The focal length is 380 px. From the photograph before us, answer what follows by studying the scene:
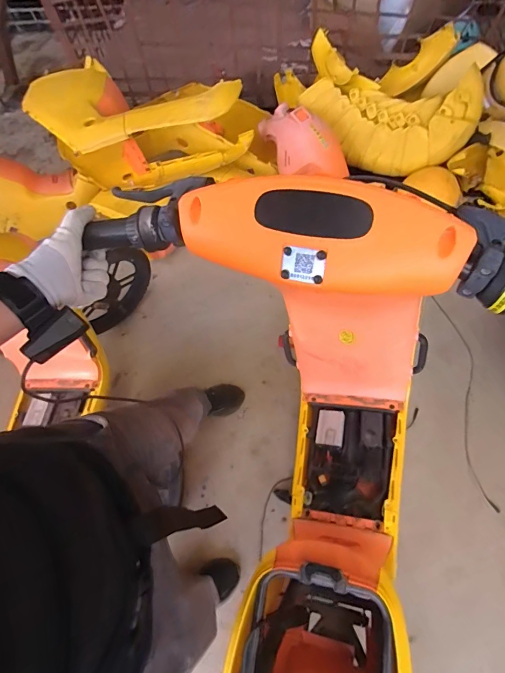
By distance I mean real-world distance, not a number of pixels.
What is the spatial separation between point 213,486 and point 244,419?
0.247 m

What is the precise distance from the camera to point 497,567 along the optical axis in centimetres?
115.8

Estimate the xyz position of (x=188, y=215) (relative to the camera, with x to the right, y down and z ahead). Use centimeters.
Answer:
(-7.2, -13.6, 42.8)

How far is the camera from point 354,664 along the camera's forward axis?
82.5 cm

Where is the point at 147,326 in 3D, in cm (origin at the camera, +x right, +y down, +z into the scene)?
(-42.9, -4.1, 154.7)

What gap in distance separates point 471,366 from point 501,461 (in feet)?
1.110

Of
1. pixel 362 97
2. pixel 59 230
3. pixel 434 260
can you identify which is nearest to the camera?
pixel 434 260

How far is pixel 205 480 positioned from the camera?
1.300 metres

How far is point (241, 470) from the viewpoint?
4.283 ft

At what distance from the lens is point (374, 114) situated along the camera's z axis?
1.376m

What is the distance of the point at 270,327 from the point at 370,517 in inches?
29.98

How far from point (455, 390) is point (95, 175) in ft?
5.397

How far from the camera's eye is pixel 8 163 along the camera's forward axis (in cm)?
157.9

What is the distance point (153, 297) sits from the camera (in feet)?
5.191

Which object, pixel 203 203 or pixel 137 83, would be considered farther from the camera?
pixel 137 83

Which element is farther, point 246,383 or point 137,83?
point 137,83

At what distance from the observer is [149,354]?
1495 millimetres

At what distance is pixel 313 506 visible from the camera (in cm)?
100.0

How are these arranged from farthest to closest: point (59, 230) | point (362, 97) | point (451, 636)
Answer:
point (362, 97), point (451, 636), point (59, 230)

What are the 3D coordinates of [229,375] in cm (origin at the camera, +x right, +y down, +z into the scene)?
(-8.7, 14.8, 143.8)

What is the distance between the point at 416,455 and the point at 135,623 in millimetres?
1270

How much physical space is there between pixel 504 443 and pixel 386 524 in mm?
658

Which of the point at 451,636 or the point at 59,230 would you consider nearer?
the point at 59,230
